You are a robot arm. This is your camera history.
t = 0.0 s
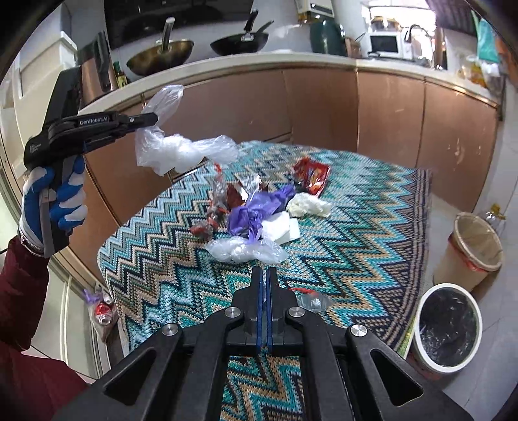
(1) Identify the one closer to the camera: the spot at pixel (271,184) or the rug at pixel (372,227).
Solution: Of the spot at pixel (271,184) and the rug at pixel (372,227), the camera is closer to the rug at pixel (372,227).
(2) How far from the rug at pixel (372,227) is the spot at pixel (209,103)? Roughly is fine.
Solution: Measured point to point, the spot at pixel (209,103) and the rug at pixel (372,227) are 643 millimetres apart.
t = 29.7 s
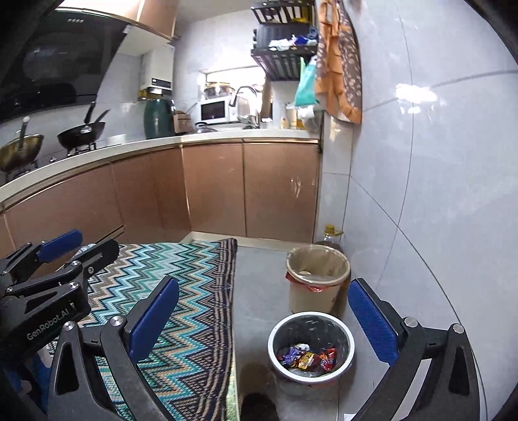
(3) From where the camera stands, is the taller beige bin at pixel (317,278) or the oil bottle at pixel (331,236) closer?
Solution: For the taller beige bin at pixel (317,278) versus the oil bottle at pixel (331,236), closer to the camera is the taller beige bin.
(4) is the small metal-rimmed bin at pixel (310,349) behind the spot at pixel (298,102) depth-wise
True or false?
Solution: false
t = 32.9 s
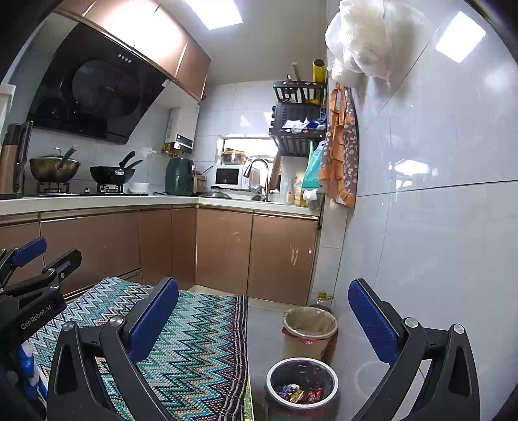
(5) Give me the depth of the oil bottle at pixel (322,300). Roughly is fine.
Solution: In camera coordinates, the oil bottle at pixel (322,300) has a depth of 1037 millimetres.
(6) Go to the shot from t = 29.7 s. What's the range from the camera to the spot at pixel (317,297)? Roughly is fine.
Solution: The distance between the lens and the spot at pixel (317,297) is 747 millimetres.
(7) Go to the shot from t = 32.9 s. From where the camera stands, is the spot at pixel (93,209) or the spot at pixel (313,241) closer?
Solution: The nearer to the camera, of the spot at pixel (93,209) and the spot at pixel (313,241), is the spot at pixel (93,209).
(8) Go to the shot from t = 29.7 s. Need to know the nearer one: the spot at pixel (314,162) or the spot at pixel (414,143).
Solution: Of the two, the spot at pixel (314,162) and the spot at pixel (414,143), the one nearest the camera is the spot at pixel (414,143).
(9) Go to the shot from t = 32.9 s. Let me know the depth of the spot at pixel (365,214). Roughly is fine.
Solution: The image puts the spot at pixel (365,214) at a depth of 736 millimetres.
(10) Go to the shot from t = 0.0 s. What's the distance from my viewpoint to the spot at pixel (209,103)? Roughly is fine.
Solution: The z-distance from the camera to the spot at pixel (209,103) is 601 millimetres.
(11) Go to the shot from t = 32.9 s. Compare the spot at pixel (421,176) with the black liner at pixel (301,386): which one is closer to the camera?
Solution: Between the spot at pixel (421,176) and the black liner at pixel (301,386), the lens is nearest to the spot at pixel (421,176).
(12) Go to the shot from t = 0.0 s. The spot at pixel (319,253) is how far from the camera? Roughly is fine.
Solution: Measured from the camera, the spot at pixel (319,253) is 272 millimetres away.
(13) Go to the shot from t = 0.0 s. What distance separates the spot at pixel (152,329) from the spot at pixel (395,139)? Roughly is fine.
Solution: Measured in 3D, the distance from the spot at pixel (152,329) to the spot at pixel (395,139) is 1357 millimetres.
